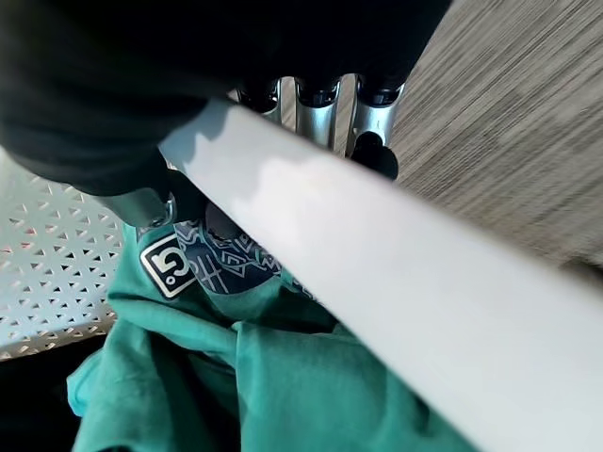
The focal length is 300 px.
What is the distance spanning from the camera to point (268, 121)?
0.240 feet

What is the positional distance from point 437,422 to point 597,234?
2.140 feet

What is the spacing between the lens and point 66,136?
0.204 feet

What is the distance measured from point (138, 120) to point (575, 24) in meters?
0.885

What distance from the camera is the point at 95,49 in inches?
1.88

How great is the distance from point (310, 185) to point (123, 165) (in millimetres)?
49

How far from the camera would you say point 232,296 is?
0.421 ft

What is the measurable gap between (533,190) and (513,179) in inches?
1.83

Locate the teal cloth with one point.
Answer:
[284, 377]

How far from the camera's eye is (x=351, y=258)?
5.8 centimetres

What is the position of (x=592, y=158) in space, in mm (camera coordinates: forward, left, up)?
(531, -555, 149)

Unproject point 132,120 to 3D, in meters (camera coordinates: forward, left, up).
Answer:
(0.064, 0.034, 0.026)

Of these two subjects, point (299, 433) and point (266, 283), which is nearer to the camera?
point (299, 433)

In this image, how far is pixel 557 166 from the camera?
1.870 feet

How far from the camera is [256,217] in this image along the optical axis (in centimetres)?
7.0

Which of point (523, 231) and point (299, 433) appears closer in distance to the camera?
point (299, 433)

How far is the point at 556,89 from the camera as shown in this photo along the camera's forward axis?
58.5 centimetres

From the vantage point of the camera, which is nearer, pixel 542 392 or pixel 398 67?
pixel 542 392
